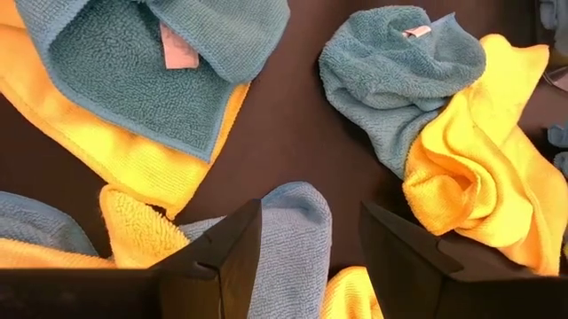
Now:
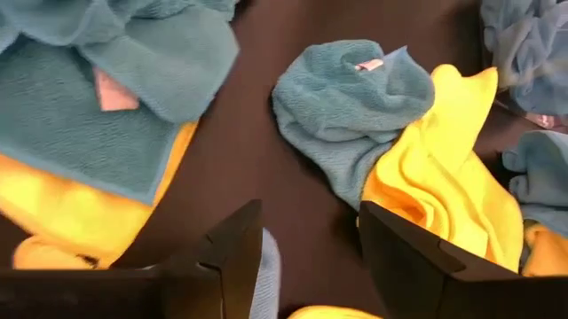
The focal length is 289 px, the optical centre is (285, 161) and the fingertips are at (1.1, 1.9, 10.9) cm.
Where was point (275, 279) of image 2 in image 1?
[328, 235]
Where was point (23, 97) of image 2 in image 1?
[97, 53]
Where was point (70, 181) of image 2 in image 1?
[138, 135]
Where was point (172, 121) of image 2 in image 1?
[229, 81]
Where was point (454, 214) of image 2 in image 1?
[502, 183]
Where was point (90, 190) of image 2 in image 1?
[154, 145]
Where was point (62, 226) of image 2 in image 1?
[131, 177]
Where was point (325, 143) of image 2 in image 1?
[371, 109]
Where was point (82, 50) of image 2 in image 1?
[151, 7]
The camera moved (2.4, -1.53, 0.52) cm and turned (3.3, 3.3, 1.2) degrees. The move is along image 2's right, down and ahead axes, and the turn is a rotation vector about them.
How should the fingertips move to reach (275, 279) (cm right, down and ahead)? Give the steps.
In image 1: (328, 235)
Lens distortion: small
With the camera's turn undone = (328, 235) rotated by (-3.3, -3.3, -1.2) degrees = (313, 252)
Parallax in x = 313 − 275 = 38 px
Pixels from centre = 313 − 285 = 28 px
Depth = (focal length × move right − pixels from centre × move ahead) / parallax = (289 × 2.4 − 28 × 0.52) / 38 = (693.6 − 14.56) / 38 = 679.04 / 38 = 17.9 cm
Right of the camera = (x − centre x) × depth / focal length = (275 − 285) × 17.9 / 289 = -0.6 cm
Down from the camera = (y − centre y) × depth / focal length = (279 − 161) × 17.9 / 289 = 7.3 cm
From the fingertips = (right, down, depth) − fingertips = (-0.6, 7.3, 17.9) − (1.1, 1.9, 10.9) = (-1.7, 5.4, 7.0) cm
Would closing now pinch that exact spot? no
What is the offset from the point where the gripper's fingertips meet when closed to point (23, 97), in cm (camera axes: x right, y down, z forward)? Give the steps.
In image 1: (97, 53)
Lens distortion: small
With the camera's turn undone = (97, 53) rotated by (-3.3, -3.3, -1.2) degrees = (74, 72)
Parallax in x = 74 − 23 = 51 px
Pixels from centre = 74 − 285 = -211 px
Depth = (focal length × move right − pixels from centre × move ahead) / parallax = (289 × 2.4 − (-211) × 0.52) / 51 = (693.6 − (-109.72)) / 51 = 803.32 / 51 = 15.8 cm
Right of the camera ≈ -14.6 cm
Down from the camera ≈ -3.6 cm
From the fingertips = (right, down, depth) − fingertips = (-14.6, -3.6, 15.8) − (1.1, 1.9, 10.9) = (-15.7, -5.5, 4.9) cm
Would closing now pinch that exact spot? no
